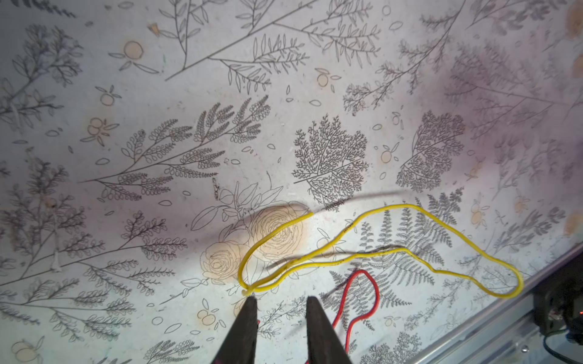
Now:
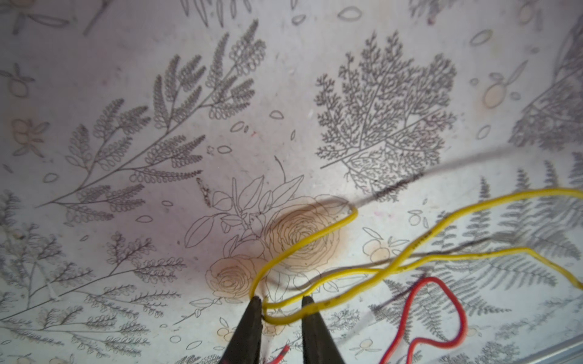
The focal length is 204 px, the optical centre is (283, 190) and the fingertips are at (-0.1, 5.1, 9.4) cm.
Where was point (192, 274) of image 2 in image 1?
[190, 254]
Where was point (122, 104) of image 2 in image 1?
[176, 122]
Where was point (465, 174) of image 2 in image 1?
[375, 199]
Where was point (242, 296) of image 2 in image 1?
[226, 278]
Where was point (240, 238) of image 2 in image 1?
[233, 226]
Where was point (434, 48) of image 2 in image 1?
[356, 127]
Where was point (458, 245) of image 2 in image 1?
[375, 248]
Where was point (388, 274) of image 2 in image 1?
[333, 265]
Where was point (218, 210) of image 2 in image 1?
[222, 202]
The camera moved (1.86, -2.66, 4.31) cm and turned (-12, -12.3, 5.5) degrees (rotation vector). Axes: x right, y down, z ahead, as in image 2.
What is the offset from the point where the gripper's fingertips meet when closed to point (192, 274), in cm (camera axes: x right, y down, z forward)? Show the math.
In image 1: (190, 254)
Lens distortion: small
Corrected for the turn = (190, 254) rotated by (12, 12.3, -5.5) degrees = (245, 212)
Disparity in y = 212 - 274 = -62 px
Pixels from centre = 212 - 190 = 22 px
Depth = (focal length * move down - pixels from centre * move ahead) / disparity = (204 * (-2.66) - 22 * 4.31) / (-62) = (-542.64 - 94.82) / (-62) = -637.46 / (-62) = 10.3 cm
Right of the camera ~ -4.6 cm
Down from the camera ~ 3.9 cm
From the fingertips = (right, down, depth) - fingertips = (-4.6, 3.9, 10.3) - (-0.1, 5.1, 9.4) = (-4.5, -1.2, 0.9) cm
Would closing now pinch that exact spot? maybe
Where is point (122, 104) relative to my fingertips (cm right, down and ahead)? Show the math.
In image 1: (176, 122)
Lens distortion: small
Corrected for the turn = (176, 122) rotated by (12, 12.3, -5.5) degrees = (212, 88)
Disparity in x = 212 - 122 = 90 px
Pixels from centre = 212 - 283 = -71 px
Depth = (focal length * move right - pixels from centre * move ahead) / disparity = (204 * 1.86 - (-71) * 4.31) / 90 = (379.44 - (-306.01)) / 90 = 685.45 / 90 = 7.6 cm
Right of the camera ~ -6.0 cm
Down from the camera ~ -3.0 cm
From the fingertips = (right, down, depth) - fingertips = (-6.0, -3.0, 7.6) - (-0.1, 5.1, 9.4) = (-5.9, -8.1, -1.8) cm
Would closing now pinch that exact spot? no
